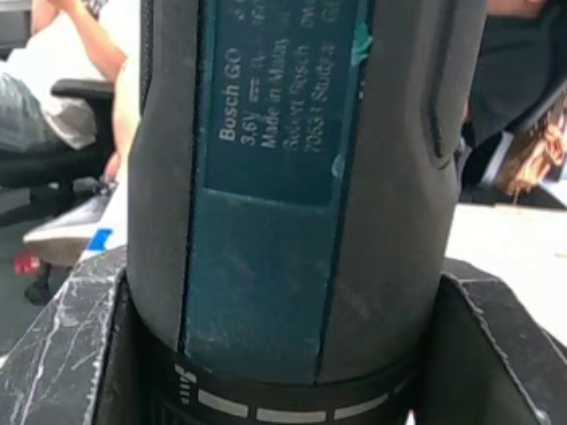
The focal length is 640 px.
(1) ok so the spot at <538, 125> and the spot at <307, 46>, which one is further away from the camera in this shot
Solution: spot at <538, 125>
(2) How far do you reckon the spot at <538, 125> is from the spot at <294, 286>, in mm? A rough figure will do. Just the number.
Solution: 1445
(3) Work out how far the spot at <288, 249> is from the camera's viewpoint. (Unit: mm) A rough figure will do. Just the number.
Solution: 63
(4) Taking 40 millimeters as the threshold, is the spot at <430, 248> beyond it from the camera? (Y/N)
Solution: Y
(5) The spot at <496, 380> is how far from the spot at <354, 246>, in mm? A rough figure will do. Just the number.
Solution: 20
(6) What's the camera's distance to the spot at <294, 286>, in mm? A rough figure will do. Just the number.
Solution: 65
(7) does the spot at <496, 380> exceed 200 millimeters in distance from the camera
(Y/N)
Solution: N
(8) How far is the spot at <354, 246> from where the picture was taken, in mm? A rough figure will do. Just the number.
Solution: 64
